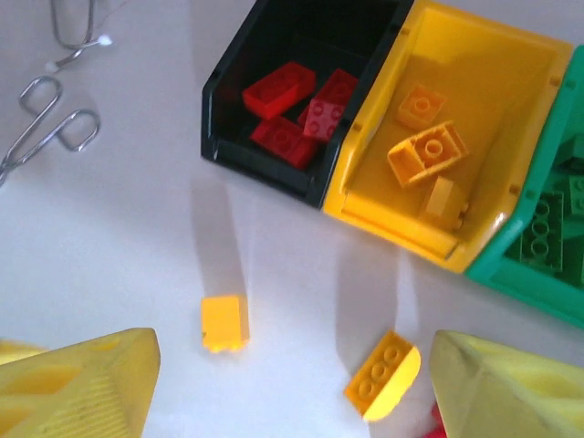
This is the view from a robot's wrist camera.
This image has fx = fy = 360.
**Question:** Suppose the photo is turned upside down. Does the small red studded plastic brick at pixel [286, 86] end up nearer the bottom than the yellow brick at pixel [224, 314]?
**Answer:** yes

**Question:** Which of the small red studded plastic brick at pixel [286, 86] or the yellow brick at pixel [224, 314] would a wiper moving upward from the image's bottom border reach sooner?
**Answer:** the yellow brick

